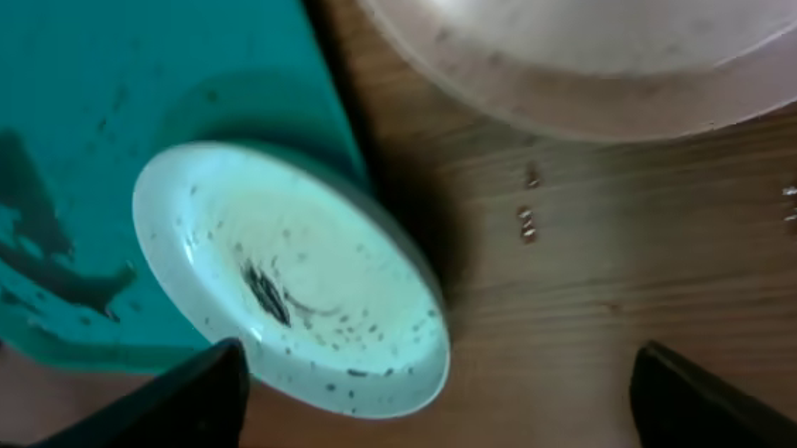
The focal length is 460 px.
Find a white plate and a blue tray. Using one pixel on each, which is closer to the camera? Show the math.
White plate: at (290, 267), depth ≈ 26.6 cm
Blue tray: at (154, 51), depth ≈ 21.1 cm
Comparison: 21.1 < 26.6
Closer to the camera: blue tray
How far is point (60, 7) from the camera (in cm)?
21.1
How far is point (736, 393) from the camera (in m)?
0.069
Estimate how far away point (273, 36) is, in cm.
19.0
